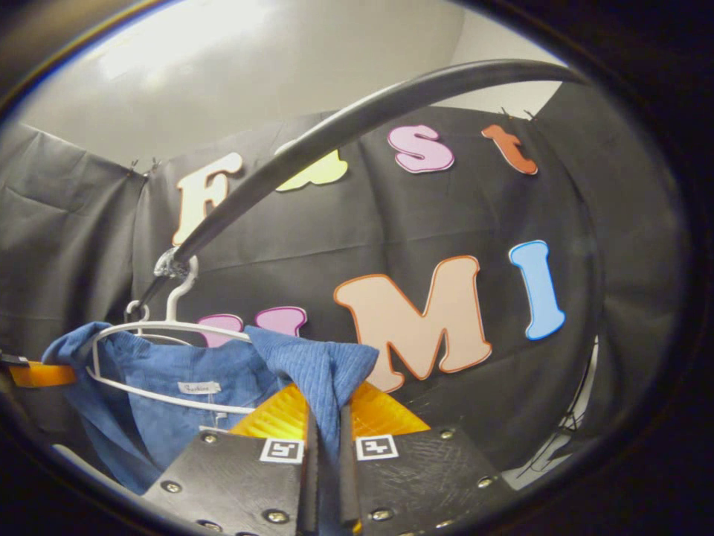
In the depth comparison of the point at (345, 95) and the point at (428, 330), the closer one is the point at (428, 330).
Going straight from the point at (428, 330) to the point at (215, 194) covers 70 centimeters.
Measured from the camera, the point at (276, 100) is 74 centimeters away.
From where the picture was taken, the point at (191, 295) is about 51 centimeters away.
The camera sees the point at (497, 381) at a depth of 46 centimeters.
Looking through the camera, the point at (215, 194) is about 58 centimeters away.
Going straight from the point at (276, 100) to the point at (362, 289) covers 96 centimeters.
Judging by eye, the point at (362, 289) is 50 centimeters from the camera.
